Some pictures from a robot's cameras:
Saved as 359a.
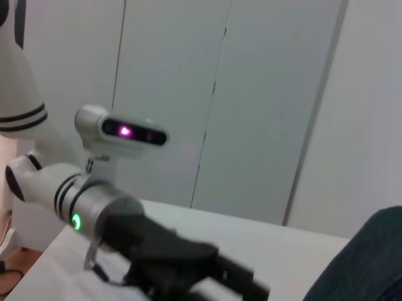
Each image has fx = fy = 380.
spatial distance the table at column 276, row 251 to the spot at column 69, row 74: 113 centimeters
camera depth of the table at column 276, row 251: 65 centimeters
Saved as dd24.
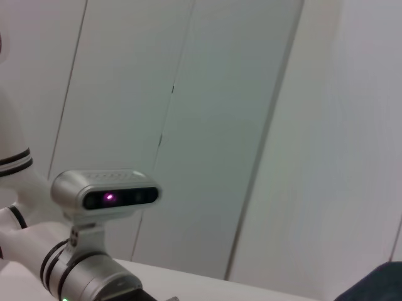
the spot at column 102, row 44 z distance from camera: 130 centimeters
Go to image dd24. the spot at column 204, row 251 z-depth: 143 centimeters
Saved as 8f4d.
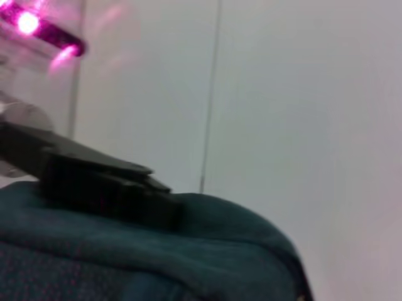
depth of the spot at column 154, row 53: 78 centimeters
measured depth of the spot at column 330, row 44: 47 centimeters
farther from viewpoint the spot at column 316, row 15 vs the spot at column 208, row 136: the spot at column 208, row 136
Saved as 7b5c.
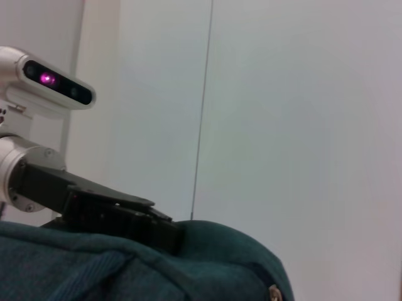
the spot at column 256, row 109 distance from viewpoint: 60 centimeters
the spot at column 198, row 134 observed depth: 70 centimeters
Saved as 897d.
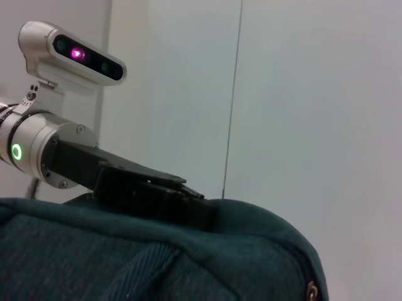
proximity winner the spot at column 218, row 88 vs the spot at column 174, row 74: the spot at column 218, row 88
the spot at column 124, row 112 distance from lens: 107 centimeters
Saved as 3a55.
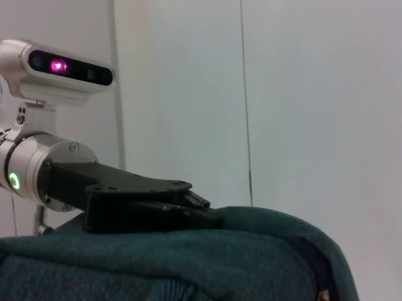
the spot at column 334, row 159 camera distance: 50 centimeters
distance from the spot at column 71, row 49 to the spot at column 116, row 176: 107 centimeters
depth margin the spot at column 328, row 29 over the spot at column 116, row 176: 20 centimeters
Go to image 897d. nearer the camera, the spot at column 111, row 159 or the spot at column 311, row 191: the spot at column 111, row 159
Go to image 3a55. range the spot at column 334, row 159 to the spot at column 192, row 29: 42 centimeters
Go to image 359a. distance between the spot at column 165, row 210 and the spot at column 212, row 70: 74 centimeters
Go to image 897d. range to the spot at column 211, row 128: 73 centimeters
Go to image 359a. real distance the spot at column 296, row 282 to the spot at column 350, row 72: 69 centimeters
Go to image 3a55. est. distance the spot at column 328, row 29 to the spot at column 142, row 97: 64 centimeters
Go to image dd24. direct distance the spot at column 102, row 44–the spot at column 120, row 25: 9 centimeters
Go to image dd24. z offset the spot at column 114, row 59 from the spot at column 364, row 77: 53 centimeters
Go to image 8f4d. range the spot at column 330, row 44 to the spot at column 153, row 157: 43 centimeters
